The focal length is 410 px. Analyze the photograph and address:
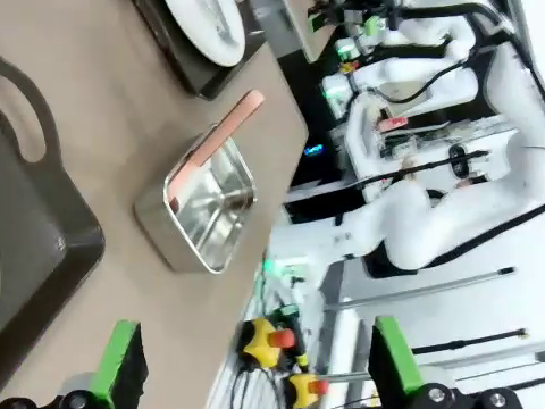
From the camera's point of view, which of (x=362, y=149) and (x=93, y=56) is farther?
(x=362, y=149)

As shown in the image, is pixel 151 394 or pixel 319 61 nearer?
pixel 151 394

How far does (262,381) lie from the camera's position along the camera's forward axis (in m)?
0.851

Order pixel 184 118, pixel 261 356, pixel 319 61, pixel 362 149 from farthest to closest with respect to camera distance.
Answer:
pixel 362 149 → pixel 319 61 → pixel 261 356 → pixel 184 118

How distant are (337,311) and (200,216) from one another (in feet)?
2.883

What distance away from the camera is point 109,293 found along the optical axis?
0.370m

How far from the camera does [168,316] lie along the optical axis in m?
0.437

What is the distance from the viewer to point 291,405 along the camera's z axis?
35.69 inches

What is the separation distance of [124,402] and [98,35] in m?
0.440

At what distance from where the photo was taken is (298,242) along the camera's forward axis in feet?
3.273

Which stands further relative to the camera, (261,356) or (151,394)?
(261,356)

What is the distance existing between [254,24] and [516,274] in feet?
9.102

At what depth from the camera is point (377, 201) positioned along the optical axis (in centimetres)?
98.0

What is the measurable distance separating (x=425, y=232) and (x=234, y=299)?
0.465m

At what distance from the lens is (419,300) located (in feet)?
9.644

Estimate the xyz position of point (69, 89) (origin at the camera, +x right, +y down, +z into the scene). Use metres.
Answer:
(-0.205, -0.119, 0.375)

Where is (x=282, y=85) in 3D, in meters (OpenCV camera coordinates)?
(0.024, -0.280, 0.949)

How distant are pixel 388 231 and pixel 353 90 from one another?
120.1 cm

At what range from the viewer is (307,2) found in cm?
195.4

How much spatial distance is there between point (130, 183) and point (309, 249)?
61.6cm

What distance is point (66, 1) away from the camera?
38.6 centimetres

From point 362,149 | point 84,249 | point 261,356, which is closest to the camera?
point 84,249

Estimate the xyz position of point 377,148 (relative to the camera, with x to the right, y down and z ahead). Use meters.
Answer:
(0.679, -0.363, 2.595)
